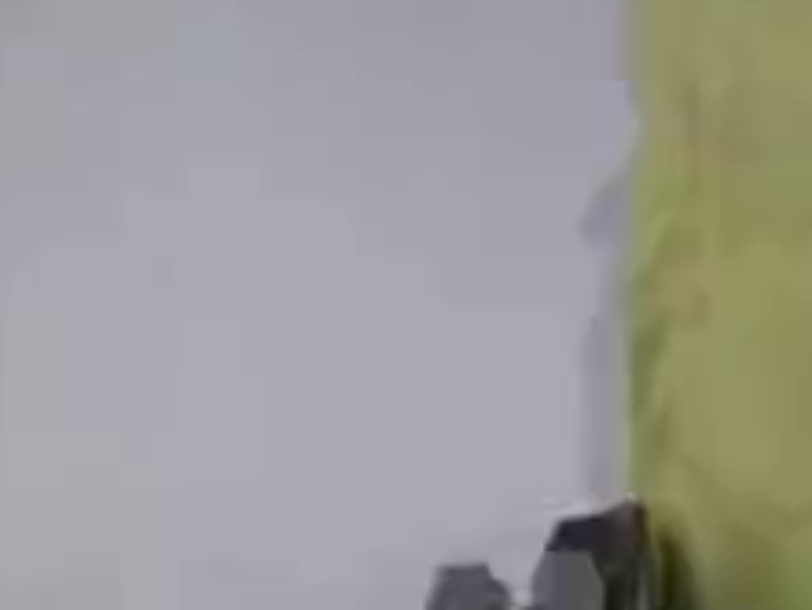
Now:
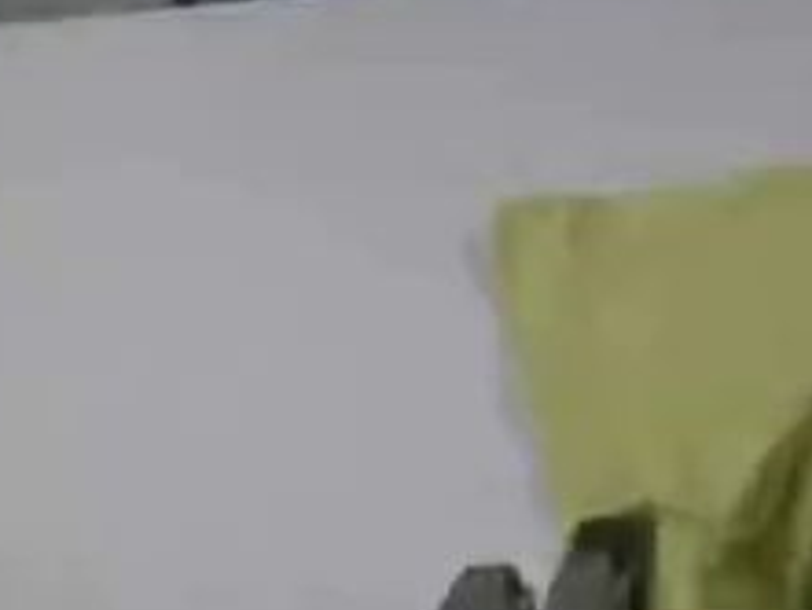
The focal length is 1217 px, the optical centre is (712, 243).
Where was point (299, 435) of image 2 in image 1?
[225, 536]
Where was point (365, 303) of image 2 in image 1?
[344, 332]
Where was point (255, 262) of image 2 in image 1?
[211, 273]
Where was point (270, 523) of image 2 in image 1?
out of view
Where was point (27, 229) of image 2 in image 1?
out of view
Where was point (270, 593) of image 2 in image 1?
out of view
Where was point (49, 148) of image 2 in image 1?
out of view
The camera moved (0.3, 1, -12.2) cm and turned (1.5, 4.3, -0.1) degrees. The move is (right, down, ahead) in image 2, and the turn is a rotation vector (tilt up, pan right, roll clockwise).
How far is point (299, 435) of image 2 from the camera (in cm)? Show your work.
Match in image 1: (225, 536)
Lens distortion: small
With the camera's turn undone = (225, 536) rotated by (-1.5, -4.3, 0.1) degrees = (111, 580)
Parallax in x = 111 - 299 = -188 px
Pixels from centre = 111 - 712 = -601 px
Depth = (focal length * move right - pixels from centre * move ahead) / parallax = (1217 * 0.3 - (-601) * (-12.2)) / (-188) = (365.1 - 7332.2) / (-188) = -6967.1 / (-188) = 37.1 cm
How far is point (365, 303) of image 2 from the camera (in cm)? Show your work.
Match in image 1: (344, 332)
Lens distortion: small
With the camera's turn undone = (344, 332) rotated by (-1.5, -4.3, 0.1) degrees = (241, 366)
Parallax in x = 241 - 365 = -124 px
Pixels from centre = 241 - 712 = -471 px
Depth = (focal length * move right - pixels from centre * move ahead) / parallax = (1217 * 0.3 - (-471) * (-12.2)) / (-124) = (365.1 - 5746.2) / (-124) = -5381.1 / (-124) = 43.4 cm
